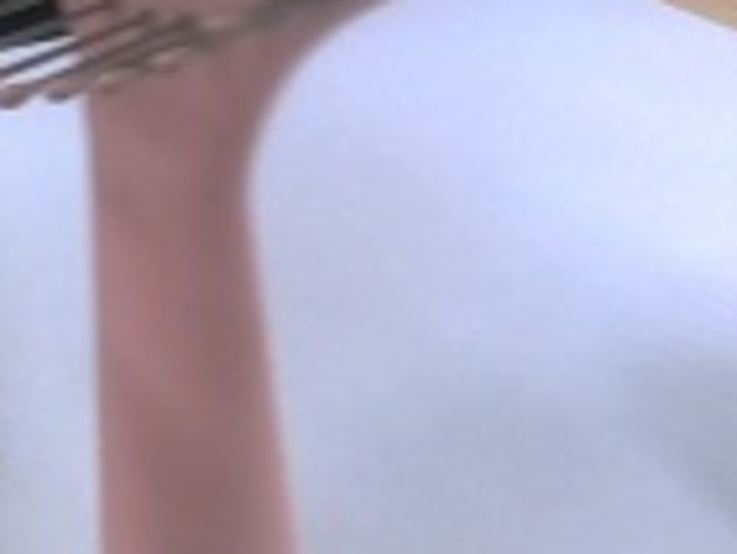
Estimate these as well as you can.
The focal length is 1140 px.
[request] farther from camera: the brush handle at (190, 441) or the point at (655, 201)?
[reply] point at (655, 201)
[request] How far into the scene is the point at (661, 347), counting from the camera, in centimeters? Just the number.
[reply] 31.2
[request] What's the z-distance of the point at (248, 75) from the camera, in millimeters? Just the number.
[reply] 113
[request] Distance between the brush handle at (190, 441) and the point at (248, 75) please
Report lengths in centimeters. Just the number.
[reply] 4.1
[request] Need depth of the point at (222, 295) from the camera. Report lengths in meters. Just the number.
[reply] 0.122
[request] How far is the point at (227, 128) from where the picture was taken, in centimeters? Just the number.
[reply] 11.5
